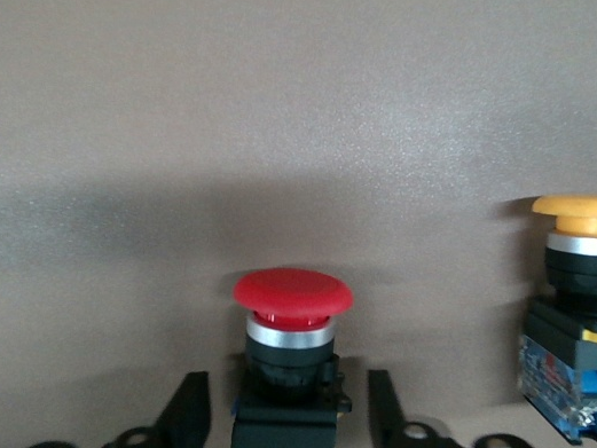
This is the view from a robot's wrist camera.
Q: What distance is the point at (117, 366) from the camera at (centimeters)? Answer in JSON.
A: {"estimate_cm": 16.7}
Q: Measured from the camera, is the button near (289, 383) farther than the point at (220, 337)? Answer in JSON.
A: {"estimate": false}
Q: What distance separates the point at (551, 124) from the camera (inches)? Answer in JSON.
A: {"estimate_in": 6.1}
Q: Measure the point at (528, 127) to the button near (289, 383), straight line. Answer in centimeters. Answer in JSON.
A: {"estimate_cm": 12.2}
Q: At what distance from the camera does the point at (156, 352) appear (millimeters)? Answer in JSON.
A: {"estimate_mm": 166}
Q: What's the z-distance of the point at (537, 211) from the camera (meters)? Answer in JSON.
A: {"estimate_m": 0.144}
